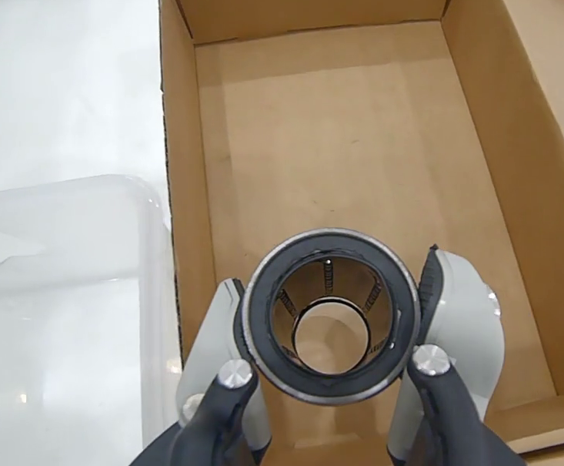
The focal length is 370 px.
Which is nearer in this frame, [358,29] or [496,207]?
[496,207]

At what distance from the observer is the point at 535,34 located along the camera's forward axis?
0.223m

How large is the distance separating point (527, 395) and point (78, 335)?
0.937ft

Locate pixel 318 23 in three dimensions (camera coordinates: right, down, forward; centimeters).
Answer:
(2.8, -16.5, 30.9)

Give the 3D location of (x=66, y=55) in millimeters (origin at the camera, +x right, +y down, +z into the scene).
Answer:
(-172, -141, 338)

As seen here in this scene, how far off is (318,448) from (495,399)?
4.46 inches

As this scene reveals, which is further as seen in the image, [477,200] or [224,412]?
[477,200]

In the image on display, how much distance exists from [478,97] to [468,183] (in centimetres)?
6.6

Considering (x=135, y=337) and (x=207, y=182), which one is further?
(x=207, y=182)

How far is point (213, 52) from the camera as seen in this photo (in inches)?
12.47

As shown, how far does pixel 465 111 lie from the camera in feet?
0.900

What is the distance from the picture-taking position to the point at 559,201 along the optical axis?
0.188 metres

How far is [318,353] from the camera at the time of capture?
223 millimetres

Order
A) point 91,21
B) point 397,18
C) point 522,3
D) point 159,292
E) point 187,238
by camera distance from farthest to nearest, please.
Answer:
point 91,21 → point 397,18 → point 522,3 → point 187,238 → point 159,292

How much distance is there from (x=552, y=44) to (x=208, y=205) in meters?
0.257

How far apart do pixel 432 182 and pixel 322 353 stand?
0.142 meters

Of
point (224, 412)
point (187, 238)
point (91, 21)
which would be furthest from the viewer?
point (91, 21)

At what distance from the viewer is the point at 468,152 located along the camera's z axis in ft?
0.858

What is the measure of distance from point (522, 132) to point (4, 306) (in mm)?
353

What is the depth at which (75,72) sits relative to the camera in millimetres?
330

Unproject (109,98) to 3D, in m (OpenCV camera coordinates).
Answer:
(-0.131, -0.102, 0.317)

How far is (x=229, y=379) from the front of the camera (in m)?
0.088

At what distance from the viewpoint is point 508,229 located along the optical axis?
0.235 m
